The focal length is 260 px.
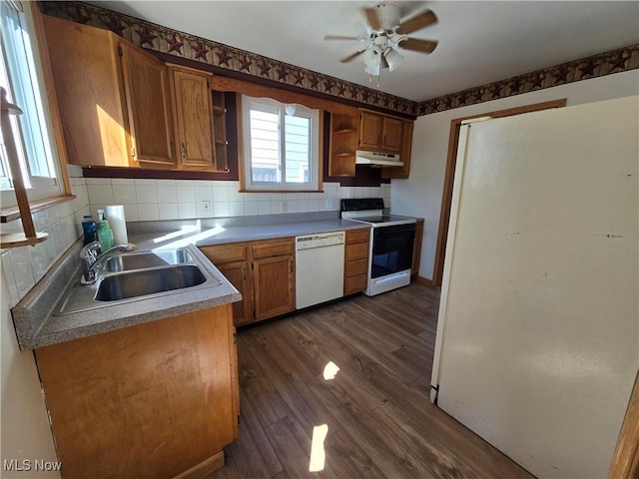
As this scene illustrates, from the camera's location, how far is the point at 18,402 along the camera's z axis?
72 centimetres

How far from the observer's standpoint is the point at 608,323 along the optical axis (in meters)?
1.02

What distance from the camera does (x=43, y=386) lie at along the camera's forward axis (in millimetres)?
859

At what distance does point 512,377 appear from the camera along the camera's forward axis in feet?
4.28

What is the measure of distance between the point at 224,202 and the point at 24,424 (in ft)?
6.84

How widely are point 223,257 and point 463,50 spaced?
2619 millimetres

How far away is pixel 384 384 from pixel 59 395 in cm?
171

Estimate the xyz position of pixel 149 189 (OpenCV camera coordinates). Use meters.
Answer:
(-1.45, -0.43, 2.24)

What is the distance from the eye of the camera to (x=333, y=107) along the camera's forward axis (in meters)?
2.95

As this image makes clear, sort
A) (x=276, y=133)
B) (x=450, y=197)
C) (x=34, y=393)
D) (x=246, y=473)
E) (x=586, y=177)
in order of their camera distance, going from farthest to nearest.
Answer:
1. (x=450, y=197)
2. (x=276, y=133)
3. (x=246, y=473)
4. (x=586, y=177)
5. (x=34, y=393)

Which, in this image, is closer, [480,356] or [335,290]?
[480,356]

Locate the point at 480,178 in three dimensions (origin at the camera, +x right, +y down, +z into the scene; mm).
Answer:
(819, -312, 1333)

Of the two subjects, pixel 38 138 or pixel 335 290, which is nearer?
pixel 38 138

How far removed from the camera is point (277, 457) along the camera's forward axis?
1.34m

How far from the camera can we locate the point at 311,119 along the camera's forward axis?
302 centimetres

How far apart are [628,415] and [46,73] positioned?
2749 mm

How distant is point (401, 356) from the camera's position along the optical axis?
2.13m

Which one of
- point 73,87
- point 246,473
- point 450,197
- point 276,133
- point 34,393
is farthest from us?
point 450,197

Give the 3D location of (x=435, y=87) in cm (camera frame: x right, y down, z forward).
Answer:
(134, -175, 302)

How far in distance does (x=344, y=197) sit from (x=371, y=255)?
0.90m

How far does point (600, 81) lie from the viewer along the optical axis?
221cm

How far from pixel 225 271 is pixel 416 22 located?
226 cm

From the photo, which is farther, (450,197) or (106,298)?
(450,197)
